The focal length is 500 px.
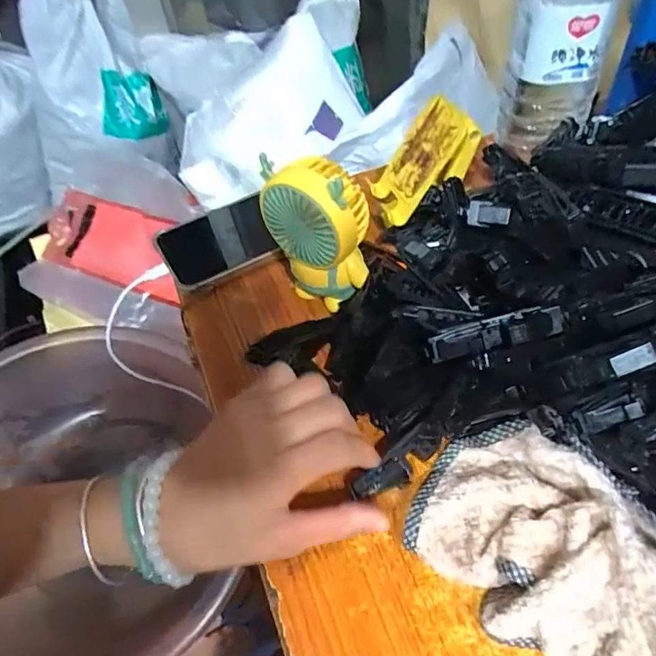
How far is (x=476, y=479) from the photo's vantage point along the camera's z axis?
0.261m

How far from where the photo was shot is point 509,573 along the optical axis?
0.745 feet

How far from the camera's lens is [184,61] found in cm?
97.5

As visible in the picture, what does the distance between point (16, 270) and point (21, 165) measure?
0.977 feet

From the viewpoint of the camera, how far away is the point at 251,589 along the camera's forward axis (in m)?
0.518

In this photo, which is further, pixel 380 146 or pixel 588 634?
pixel 380 146

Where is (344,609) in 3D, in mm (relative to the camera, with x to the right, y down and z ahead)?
(9, 140, 244)

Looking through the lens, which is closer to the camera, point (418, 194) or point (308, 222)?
point (308, 222)

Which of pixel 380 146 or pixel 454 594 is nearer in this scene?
pixel 454 594

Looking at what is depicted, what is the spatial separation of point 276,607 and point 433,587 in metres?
0.080

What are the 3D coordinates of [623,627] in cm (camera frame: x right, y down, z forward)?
(13.0, 13.2, 20.8)

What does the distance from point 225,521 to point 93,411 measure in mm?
489

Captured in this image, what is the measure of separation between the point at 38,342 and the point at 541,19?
57.5 cm

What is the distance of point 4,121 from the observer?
103.0 centimetres

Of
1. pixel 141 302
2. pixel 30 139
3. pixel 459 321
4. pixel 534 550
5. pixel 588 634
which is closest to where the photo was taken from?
pixel 588 634

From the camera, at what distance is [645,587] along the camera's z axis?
0.199 metres

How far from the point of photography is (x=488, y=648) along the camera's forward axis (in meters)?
0.226

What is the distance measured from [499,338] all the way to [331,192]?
0.426 feet

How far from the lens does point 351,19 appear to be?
2.974ft

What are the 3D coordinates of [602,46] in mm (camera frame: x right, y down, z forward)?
(192, -195, 346)

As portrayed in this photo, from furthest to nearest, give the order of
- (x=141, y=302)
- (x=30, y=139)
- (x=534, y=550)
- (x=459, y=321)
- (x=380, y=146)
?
1. (x=30, y=139)
2. (x=141, y=302)
3. (x=380, y=146)
4. (x=459, y=321)
5. (x=534, y=550)

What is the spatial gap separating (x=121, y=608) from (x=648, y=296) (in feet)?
1.961

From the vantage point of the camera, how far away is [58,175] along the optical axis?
1082 mm
